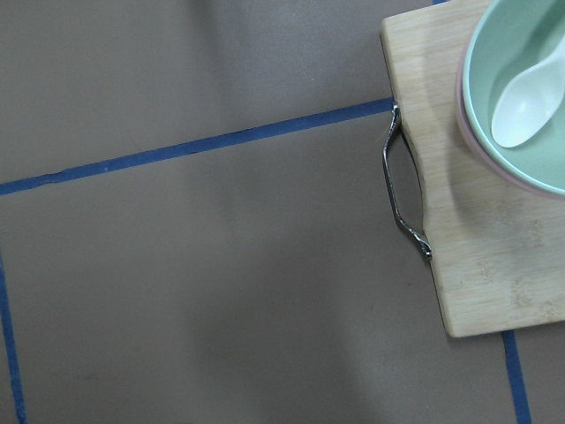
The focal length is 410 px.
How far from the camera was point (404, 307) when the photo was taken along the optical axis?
310 mm

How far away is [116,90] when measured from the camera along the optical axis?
1.127ft

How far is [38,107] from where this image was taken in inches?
13.90

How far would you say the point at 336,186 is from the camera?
318 mm

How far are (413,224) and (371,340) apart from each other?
9.4 cm

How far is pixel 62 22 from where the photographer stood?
1.153ft

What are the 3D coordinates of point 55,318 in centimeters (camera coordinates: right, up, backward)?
(-19.5, -9.2, -34.8)

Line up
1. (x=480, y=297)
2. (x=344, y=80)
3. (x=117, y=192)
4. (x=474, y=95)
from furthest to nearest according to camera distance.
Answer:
(x=117, y=192) > (x=344, y=80) > (x=480, y=297) > (x=474, y=95)

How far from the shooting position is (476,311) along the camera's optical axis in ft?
0.952

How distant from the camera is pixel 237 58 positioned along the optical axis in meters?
0.330

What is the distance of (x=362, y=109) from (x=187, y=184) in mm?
152

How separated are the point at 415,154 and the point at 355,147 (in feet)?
0.147

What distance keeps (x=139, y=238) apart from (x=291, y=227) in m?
0.127

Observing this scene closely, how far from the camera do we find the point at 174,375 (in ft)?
1.093

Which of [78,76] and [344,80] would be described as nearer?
[344,80]

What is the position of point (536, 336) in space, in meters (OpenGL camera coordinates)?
(0.184, -0.092, -0.297)

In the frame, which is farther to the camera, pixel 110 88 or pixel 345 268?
pixel 110 88

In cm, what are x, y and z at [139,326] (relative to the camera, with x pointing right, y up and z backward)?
(-11.9, -9.6, -33.8)

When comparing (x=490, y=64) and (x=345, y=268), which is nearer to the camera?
(x=490, y=64)

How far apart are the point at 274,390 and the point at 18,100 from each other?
12.97 inches

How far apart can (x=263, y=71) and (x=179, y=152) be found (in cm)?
9.4

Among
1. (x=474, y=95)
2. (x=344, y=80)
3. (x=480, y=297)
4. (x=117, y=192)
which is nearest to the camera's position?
(x=474, y=95)

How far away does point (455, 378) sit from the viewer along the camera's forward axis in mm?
304
